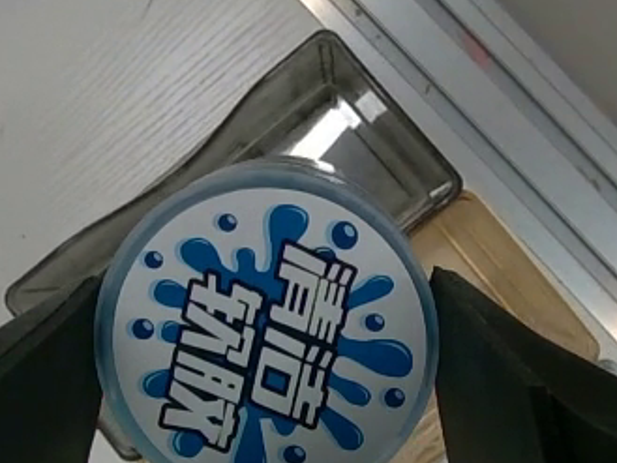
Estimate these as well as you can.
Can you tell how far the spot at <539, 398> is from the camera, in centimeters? 8.6
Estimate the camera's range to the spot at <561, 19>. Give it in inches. 13.7
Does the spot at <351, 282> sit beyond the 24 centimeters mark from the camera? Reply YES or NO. NO
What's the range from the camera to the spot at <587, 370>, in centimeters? 9.5
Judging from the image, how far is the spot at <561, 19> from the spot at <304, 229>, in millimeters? 266
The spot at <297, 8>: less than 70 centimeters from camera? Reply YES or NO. YES
